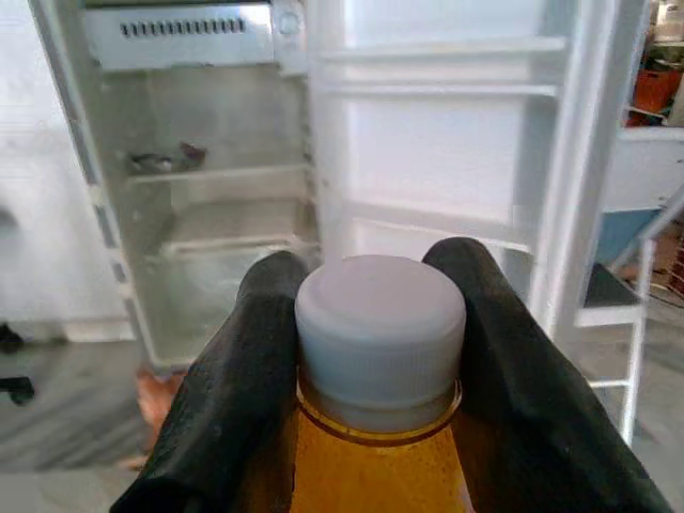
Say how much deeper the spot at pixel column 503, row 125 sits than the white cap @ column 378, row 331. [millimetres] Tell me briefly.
The spot at pixel column 503, row 125 is farther by 467 mm.

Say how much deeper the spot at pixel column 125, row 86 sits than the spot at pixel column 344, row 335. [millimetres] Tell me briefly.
The spot at pixel column 125, row 86 is farther by 828 mm.

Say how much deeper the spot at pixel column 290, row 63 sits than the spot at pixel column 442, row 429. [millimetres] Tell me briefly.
The spot at pixel column 290, row 63 is farther by 691 mm.

